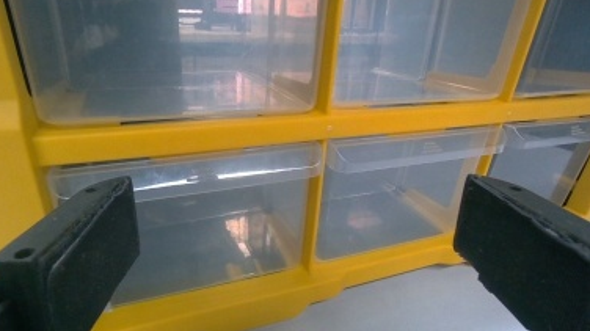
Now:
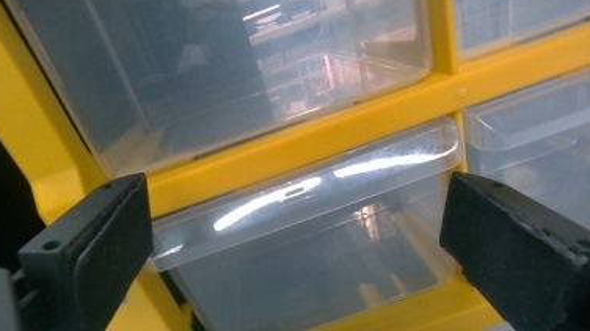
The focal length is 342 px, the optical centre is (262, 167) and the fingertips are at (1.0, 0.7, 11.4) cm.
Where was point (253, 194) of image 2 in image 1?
[166, 163]
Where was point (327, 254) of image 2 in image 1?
[204, 238]
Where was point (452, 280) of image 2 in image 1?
[297, 266]
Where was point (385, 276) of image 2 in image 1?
[249, 260]
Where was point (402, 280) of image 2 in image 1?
[261, 263]
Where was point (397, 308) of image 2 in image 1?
[250, 282]
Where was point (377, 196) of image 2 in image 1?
[259, 190]
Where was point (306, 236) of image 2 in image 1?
[191, 220]
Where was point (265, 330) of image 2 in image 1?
[141, 289]
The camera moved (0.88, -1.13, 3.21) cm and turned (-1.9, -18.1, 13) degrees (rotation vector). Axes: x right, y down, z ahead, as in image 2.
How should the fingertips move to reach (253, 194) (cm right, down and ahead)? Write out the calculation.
Same point in image 1: (166, 163)
Lens distortion: small
Corrected for the turn = (166, 163) rotated by (1.9, 18.1, -13) degrees = (276, 161)
Parallax in y = 161 - 194 = -33 px
Pixels from centre = 161 - 167 = -6 px
Depth = (focal length * move down - pixels from centre * move ahead) / parallax = (342 * (-1.13) - (-6) * 3.21) / (-33) = (-386.46 - (-19.26)) / (-33) = -367.2 / (-33) = 11.1 cm
Right of the camera = (x - centre x) * depth / focal length = (253 - 262) * 11.1 / 342 = -0.3 cm
Down from the camera = (y - centre y) * depth / focal length = (194 - 167) * 11.1 / 342 = 0.9 cm
Offset = (right, down, depth) - fingertips = (-0.3, 0.9, 11.1) - (1.0, 0.7, 11.4) = (-1.3, 0.2, -0.3) cm
Between the fingers? yes
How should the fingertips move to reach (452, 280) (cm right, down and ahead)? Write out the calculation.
Same point in image 1: (297, 266)
Lens distortion: small
Corrected for the turn = (297, 266) rotated by (1.9, 18.1, -13) degrees = (435, 239)
Parallax in y = 239 - 280 = -41 px
Pixels from centre = 239 - 167 = 72 px
Depth = (focal length * move down - pixels from centre * move ahead) / parallax = (342 * (-1.13) - 72 * 3.21) / (-41) = (-386.46 - 231.12) / (-41) = -617.58 / (-41) = 15.1 cm
Right of the camera = (x - centre x) * depth / focal length = (452 - 262) * 15.1 / 342 = 8.4 cm
Down from the camera = (y - centre y) * depth / focal length = (280 - 167) * 15.1 / 342 = 5.0 cm
Offset = (right, down, depth) - fingertips = (8.4, 5.0, 15.1) - (1.0, 0.7, 11.4) = (7.4, 4.3, 3.7) cm
Between the fingers? no
